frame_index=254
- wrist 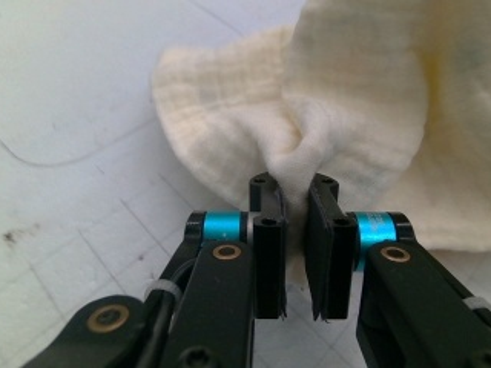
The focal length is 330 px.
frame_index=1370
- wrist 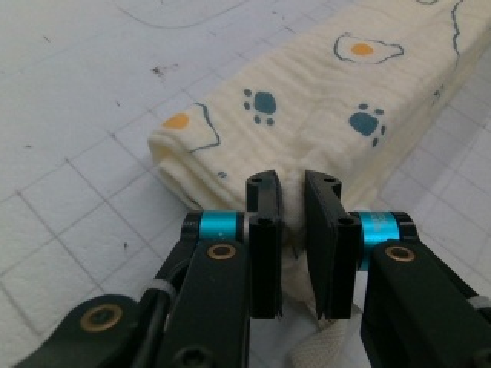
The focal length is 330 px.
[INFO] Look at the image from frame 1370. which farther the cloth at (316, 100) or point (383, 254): cloth at (316, 100)
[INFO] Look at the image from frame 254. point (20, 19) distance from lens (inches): 8.5
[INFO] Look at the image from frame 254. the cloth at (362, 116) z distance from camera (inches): 5.0
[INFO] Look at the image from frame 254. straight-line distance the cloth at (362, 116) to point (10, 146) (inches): 6.2
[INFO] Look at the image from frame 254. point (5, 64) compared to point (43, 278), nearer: point (43, 278)
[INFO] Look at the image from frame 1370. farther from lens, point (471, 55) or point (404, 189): point (471, 55)
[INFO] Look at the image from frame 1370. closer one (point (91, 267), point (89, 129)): point (91, 267)
